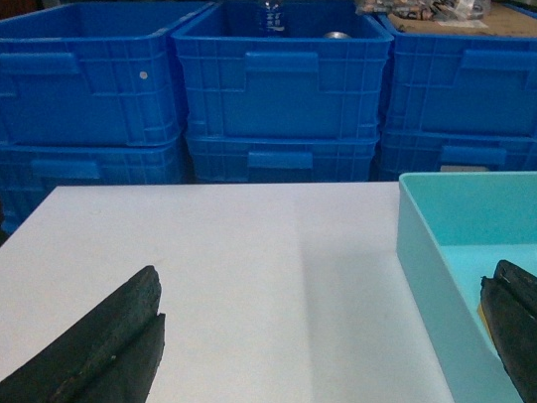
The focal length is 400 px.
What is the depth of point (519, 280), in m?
0.093
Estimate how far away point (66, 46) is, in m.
0.517
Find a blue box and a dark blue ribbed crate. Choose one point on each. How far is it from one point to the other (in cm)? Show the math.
Blue box: at (304, 85), depth: about 58.4 cm
Dark blue ribbed crate: at (26, 173), depth: about 61.6 cm
Offset across the image: about 44.5 cm
Depth offset = 61.6 - 58.4 = 3.2 cm
Straight-line distance = sqrt(offset across the image^2 + depth offset^2) = sqrt(44.5^2 + 3.2^2) = 44.6 cm
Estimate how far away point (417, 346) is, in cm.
36.5
